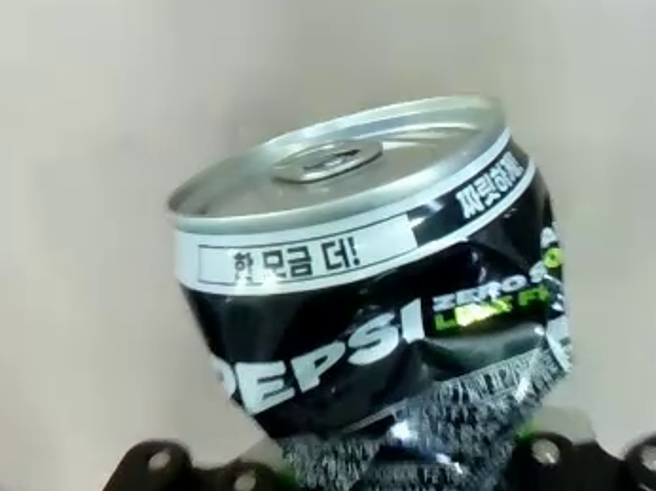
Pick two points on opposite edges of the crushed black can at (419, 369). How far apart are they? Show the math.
Actual size ≈ 5.4 cm
Edge pixels: (266, 433), (566, 309)
Size in the image = sqrt((566 - 266)^2 + (433 - 309)^2) = 325 px
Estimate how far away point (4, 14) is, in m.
0.159
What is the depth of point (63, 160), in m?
0.177
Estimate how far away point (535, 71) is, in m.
0.155
